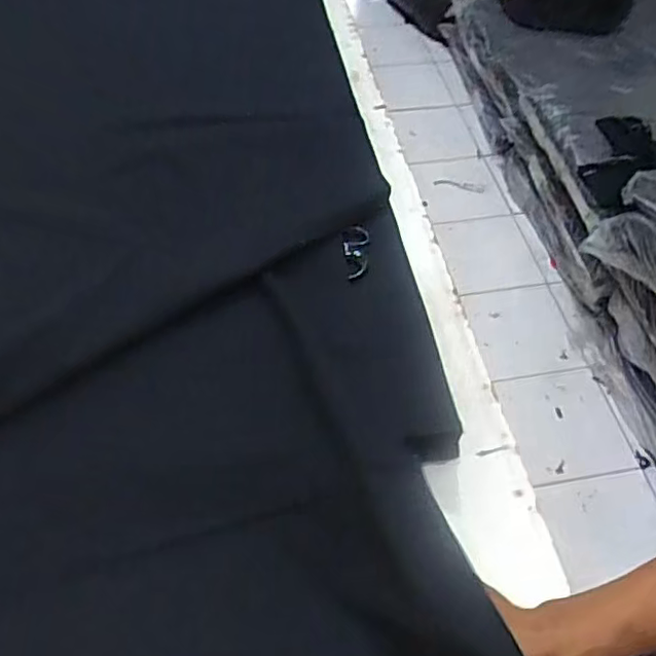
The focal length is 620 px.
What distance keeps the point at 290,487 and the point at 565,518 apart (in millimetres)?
1114

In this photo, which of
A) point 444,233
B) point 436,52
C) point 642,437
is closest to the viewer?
point 642,437

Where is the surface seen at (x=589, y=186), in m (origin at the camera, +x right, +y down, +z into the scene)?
(0.672, -0.363, 1.588)

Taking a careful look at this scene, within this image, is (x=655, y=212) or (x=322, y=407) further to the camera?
(x=655, y=212)

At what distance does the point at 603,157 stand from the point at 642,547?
101.9 cm

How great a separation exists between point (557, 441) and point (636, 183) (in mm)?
654

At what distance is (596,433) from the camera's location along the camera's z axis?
61.92 inches

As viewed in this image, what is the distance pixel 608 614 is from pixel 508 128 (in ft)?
5.985

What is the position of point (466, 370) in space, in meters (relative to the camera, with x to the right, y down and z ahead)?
(0.157, 0.048, 0.703)

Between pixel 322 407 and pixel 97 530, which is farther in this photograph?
pixel 322 407

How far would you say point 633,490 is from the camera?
1.487 m

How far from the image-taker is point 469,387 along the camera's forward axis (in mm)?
689

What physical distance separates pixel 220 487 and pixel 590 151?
60.75 inches

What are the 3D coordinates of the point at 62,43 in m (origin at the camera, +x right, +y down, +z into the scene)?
(-0.303, -0.324, 0.705)

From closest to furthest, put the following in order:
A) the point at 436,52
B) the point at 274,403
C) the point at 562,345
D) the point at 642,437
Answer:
1. the point at 274,403
2. the point at 642,437
3. the point at 562,345
4. the point at 436,52

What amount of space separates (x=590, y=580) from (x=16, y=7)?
1489 millimetres

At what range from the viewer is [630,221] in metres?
1.462

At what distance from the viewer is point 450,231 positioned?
6.398ft

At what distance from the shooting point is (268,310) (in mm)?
645

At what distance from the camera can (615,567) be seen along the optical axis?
4.577ft

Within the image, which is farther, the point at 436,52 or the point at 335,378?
the point at 436,52

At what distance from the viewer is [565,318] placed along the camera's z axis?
5.753 feet

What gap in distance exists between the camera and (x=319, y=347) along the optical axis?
0.641 m
